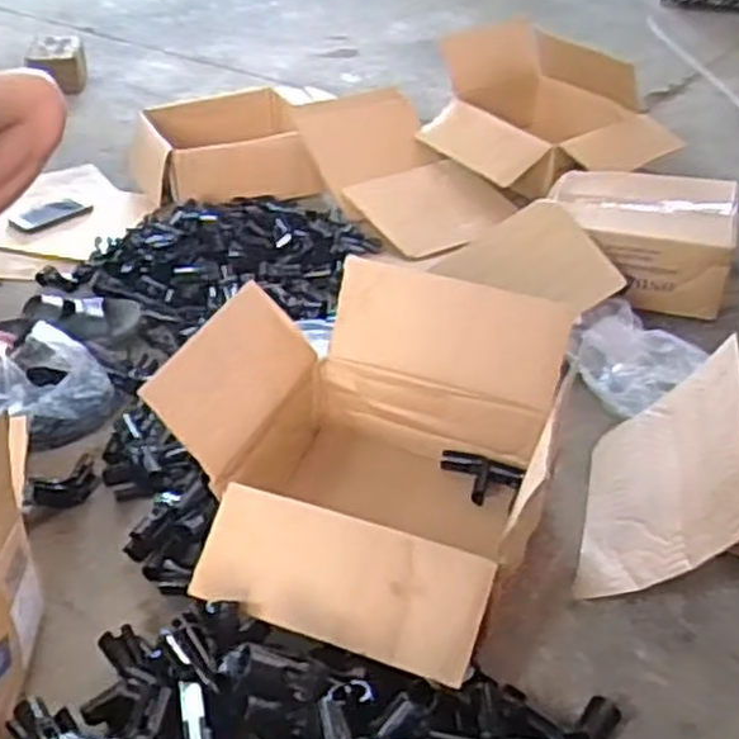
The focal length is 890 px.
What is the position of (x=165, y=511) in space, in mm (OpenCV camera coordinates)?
(-256, 178, 1111)

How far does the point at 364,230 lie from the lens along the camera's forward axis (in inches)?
73.03

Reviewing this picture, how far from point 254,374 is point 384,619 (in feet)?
1.187

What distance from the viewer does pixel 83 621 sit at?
104.3 cm

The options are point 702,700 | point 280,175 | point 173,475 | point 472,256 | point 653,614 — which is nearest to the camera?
point 702,700

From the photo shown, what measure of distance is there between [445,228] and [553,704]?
116.9cm

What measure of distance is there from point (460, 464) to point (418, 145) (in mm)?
1105

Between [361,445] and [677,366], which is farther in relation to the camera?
[677,366]

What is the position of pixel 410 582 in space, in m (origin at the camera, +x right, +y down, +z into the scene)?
(0.042, 0.223, 0.925)

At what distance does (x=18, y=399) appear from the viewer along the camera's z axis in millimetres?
1312

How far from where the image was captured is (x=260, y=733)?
0.786 m

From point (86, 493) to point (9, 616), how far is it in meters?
0.326

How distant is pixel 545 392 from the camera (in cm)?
118.0

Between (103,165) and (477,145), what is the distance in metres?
0.957

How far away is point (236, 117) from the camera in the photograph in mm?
2205

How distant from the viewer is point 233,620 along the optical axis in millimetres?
913

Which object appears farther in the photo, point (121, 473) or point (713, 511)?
point (121, 473)

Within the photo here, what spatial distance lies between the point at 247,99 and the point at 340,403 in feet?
4.030

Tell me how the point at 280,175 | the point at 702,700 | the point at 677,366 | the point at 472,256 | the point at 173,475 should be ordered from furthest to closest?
the point at 280,175
the point at 472,256
the point at 677,366
the point at 173,475
the point at 702,700

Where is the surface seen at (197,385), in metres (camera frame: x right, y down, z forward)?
(-0.208, 0.020, 1.072)

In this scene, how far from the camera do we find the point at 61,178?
2141 millimetres

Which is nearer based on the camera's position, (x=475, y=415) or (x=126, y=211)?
(x=475, y=415)

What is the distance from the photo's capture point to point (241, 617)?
3.054 ft
